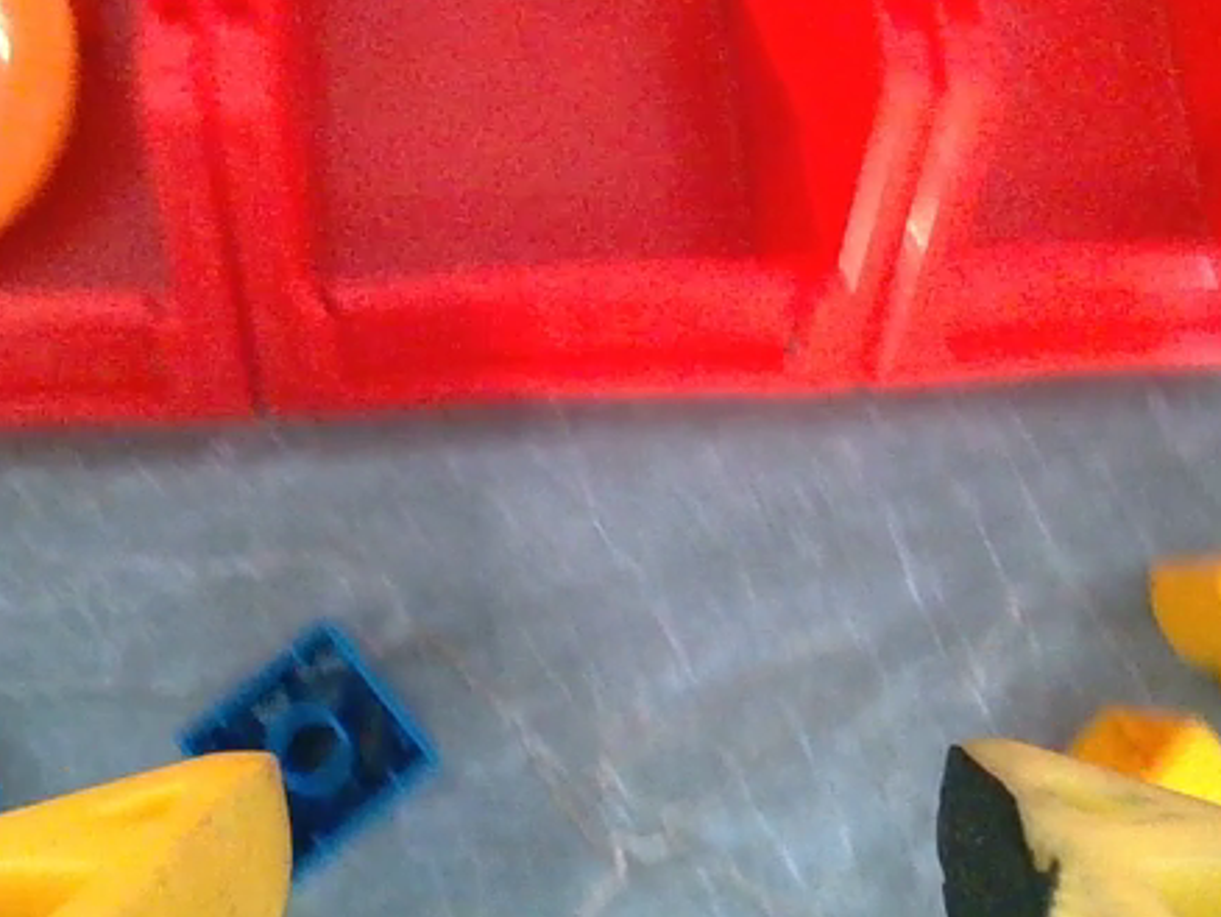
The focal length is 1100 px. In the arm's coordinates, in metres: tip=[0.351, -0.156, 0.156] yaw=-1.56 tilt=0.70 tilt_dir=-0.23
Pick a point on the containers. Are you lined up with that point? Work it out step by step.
Containers: at (547, 333)
Spot straight below the gripper: (482, 713)
Gap right in the picture ≈ 0.009 m
Gap up in the picture ≈ 0.072 m
Picture right, in the arm's axes = (cos(yaw), sin(yaw)) = (cos(-1.56), sin(-1.56)) = (0.011, -1.000)
Picture up, in the arm's axes = (-sin(yaw), cos(yaw)) = (1.000, 0.011)
Move = gap right * picture right + gap up * picture up = 0.009 * (0.011, -1.000) + 0.072 * (1.000, 0.011) = (0.072, -0.008) m
Goal = tip + move = (0.351, -0.156) + (0.072, -0.008) = (0.423, -0.164) m
Length of the move = sqrt(0.072^2 + (-0.008)^2) = 0.072 m
Lined up (within 0.02 m)? 0.072 >= 0.02, so no
